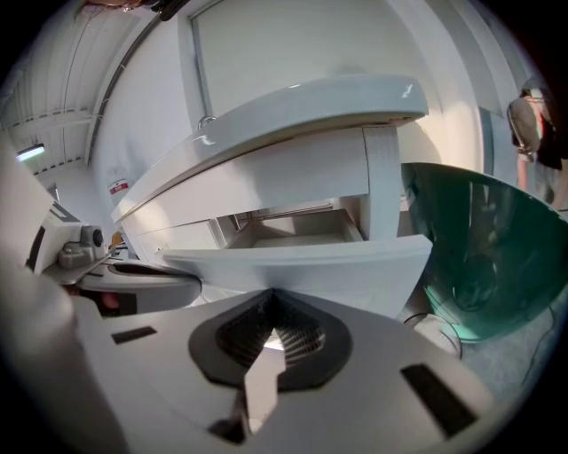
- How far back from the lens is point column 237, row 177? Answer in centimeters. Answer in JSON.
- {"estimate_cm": 19.1}
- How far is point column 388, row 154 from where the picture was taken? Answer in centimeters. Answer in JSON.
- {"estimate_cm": 13.2}
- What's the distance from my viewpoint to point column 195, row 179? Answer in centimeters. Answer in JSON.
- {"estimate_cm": 20.7}
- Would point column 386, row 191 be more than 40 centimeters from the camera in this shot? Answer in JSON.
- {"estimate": false}
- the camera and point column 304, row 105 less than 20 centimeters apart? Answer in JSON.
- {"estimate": true}
